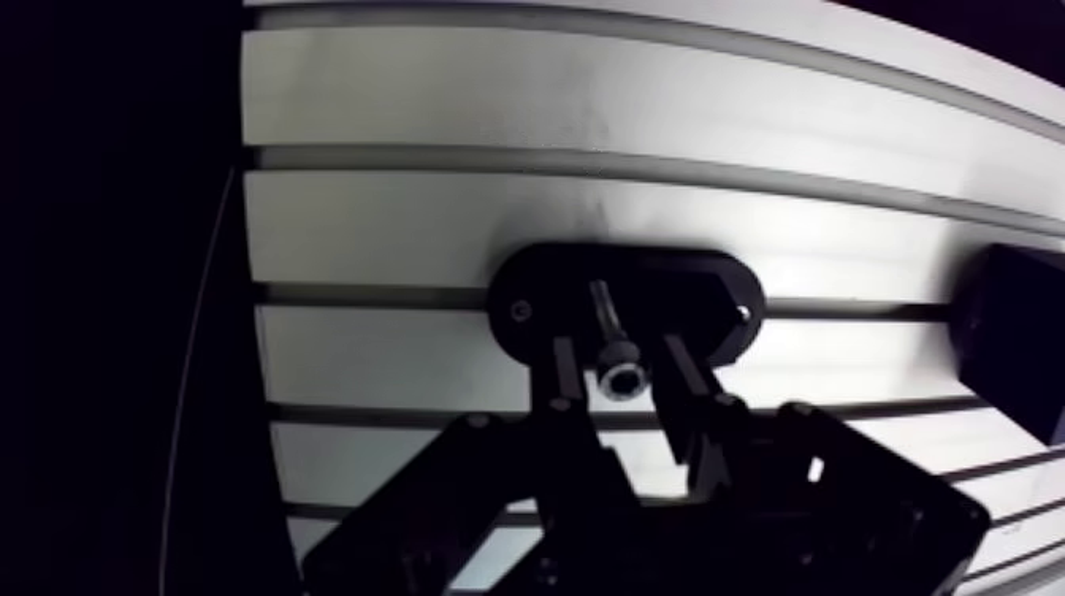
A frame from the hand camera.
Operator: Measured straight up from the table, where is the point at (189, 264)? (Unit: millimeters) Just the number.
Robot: 0
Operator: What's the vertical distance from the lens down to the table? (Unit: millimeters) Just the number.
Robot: 207
